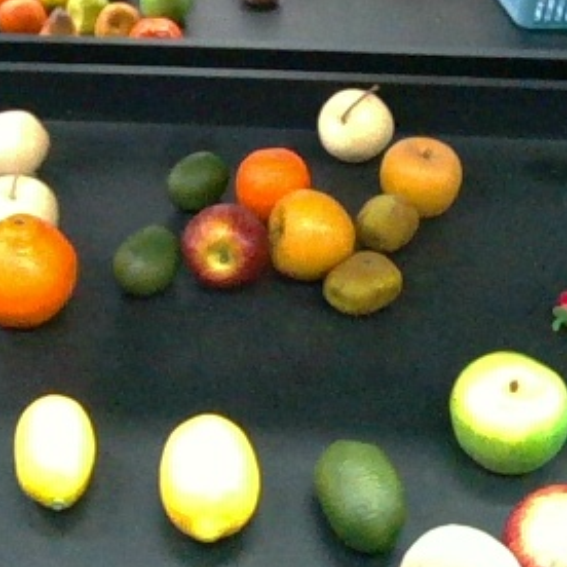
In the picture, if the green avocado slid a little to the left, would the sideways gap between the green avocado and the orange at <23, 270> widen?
No.
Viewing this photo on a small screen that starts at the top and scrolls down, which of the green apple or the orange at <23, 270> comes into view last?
The green apple.
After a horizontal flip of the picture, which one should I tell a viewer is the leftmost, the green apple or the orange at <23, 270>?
The green apple.
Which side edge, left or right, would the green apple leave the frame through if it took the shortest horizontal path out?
Right.
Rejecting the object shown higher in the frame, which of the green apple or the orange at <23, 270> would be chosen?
The green apple.
